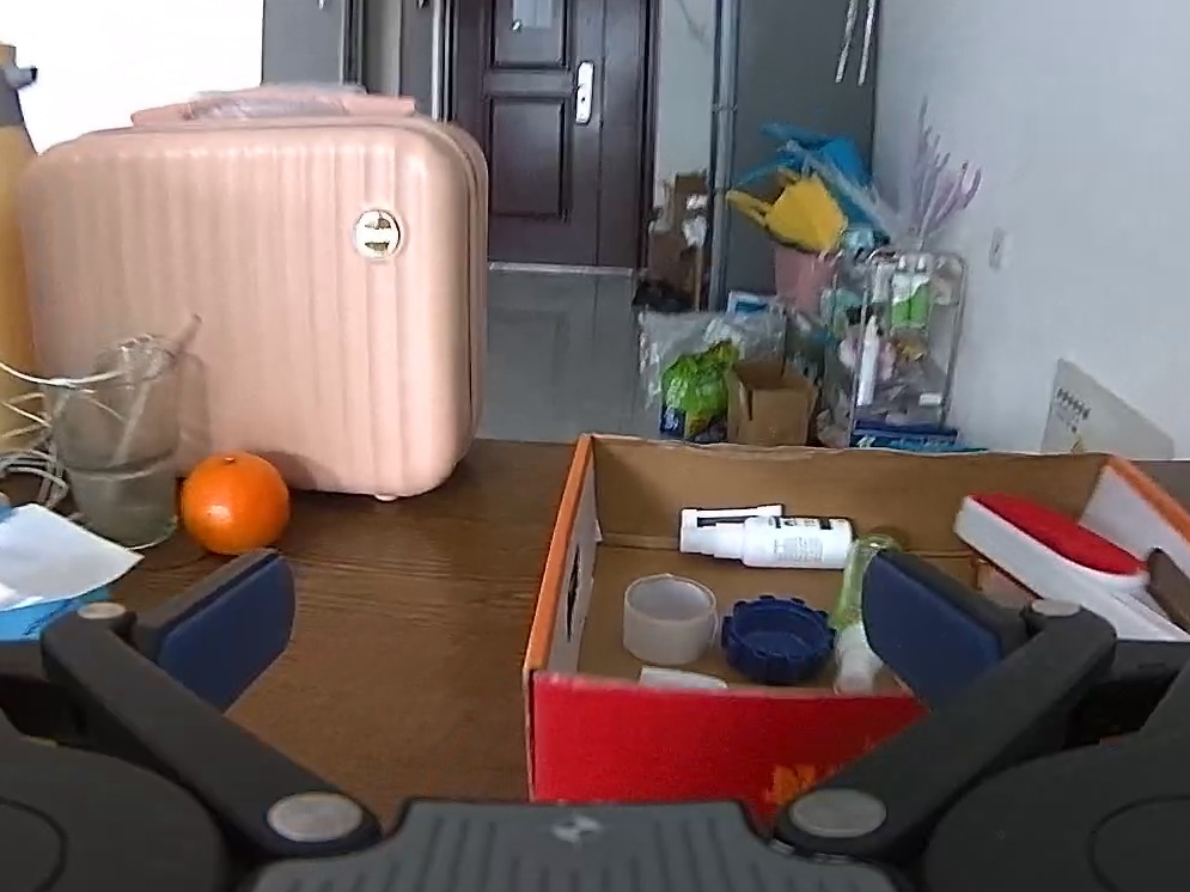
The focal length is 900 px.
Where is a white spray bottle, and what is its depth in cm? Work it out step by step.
Position in the image: (766, 533)
Edges: (677, 534), (853, 540)
Apparent size = √((853 - 677)² + (540 - 534)²) = 176 px
Real size ≈ 10.0 cm
Distance from the camera = focal length × real size / apparent size = 900 × 10.0 / 176 = 51.1 cm
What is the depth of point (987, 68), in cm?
189.6
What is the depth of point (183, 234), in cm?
50.1
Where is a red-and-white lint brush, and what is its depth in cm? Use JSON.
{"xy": [1059, 557], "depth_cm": 34.8}
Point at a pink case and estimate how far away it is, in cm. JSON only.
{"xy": [263, 330], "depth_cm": 51.8}
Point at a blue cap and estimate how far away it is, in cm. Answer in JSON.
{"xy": [774, 635], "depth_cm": 41.3}
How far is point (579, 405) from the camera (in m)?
3.028
